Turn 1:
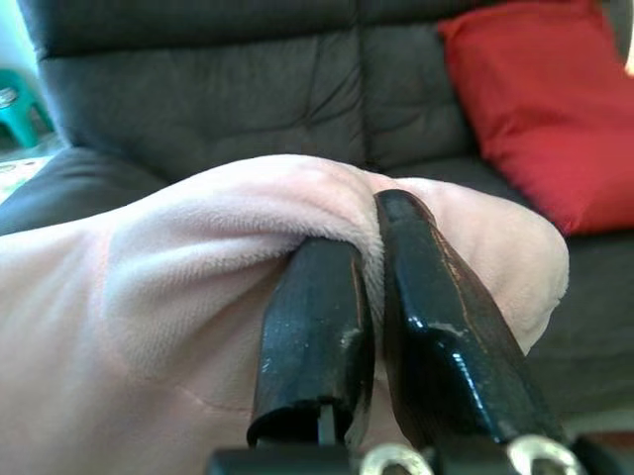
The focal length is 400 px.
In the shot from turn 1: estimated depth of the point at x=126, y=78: 83.3 cm
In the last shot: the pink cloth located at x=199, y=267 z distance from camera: 7.9 cm
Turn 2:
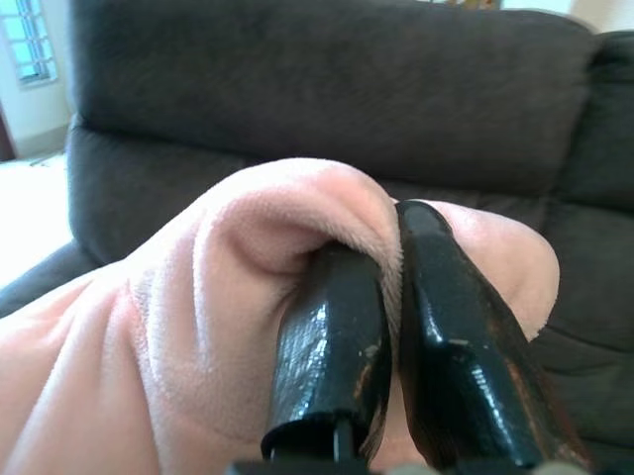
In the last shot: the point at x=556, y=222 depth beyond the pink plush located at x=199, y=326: 45.4 cm
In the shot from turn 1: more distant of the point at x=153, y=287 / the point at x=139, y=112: the point at x=139, y=112
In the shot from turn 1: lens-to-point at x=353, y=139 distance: 93.9 cm
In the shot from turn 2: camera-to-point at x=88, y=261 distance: 57.6 cm
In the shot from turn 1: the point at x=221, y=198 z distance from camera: 8.1 cm
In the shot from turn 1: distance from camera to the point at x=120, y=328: 8.7 cm
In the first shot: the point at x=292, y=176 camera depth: 8.1 cm
